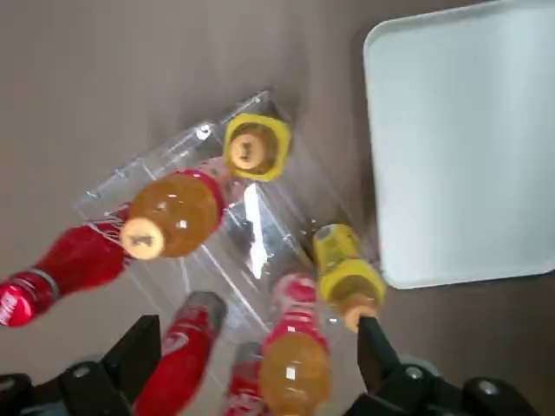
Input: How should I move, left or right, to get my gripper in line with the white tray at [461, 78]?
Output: right
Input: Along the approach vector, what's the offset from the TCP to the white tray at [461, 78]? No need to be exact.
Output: approx. 32 centimeters
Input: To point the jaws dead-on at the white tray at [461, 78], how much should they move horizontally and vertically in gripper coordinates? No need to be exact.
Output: right: 25 centimeters; up: 19 centimeters
